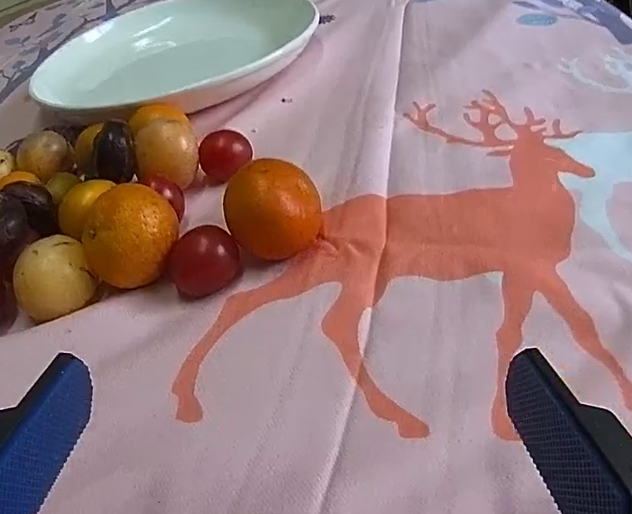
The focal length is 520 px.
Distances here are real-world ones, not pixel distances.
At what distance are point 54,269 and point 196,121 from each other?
6.60 inches

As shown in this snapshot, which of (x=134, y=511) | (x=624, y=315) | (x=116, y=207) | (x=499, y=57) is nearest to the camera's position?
(x=134, y=511)

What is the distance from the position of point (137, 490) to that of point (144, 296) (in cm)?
9.6

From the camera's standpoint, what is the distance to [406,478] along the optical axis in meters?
0.146

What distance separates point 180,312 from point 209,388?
0.045 meters

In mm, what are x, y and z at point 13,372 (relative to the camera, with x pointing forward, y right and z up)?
(195, -131, -53)

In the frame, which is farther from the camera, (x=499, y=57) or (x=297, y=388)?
(x=499, y=57)

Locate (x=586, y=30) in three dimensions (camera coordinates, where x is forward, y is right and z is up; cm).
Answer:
(35.9, 22.9, 18.4)

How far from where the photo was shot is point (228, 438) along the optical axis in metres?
0.165

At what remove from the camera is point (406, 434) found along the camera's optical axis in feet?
0.519

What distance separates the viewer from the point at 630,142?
0.255m

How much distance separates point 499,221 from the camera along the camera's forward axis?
0.226 m

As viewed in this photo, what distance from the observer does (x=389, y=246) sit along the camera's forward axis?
22.6 cm

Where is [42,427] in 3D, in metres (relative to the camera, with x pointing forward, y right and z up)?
(0.087, -0.053, -0.034)

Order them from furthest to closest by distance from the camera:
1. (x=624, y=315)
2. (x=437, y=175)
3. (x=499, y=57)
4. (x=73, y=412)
(x=499, y=57) → (x=437, y=175) → (x=624, y=315) → (x=73, y=412)

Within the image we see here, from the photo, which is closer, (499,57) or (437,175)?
(437,175)

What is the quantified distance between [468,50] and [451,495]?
12.71 inches

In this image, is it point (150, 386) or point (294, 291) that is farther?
point (294, 291)

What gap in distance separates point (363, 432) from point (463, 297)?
7.0 cm

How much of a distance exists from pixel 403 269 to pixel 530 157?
10.8 cm

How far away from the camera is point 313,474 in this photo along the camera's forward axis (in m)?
0.152

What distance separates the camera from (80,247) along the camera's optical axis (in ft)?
0.740

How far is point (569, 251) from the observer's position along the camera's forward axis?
205mm
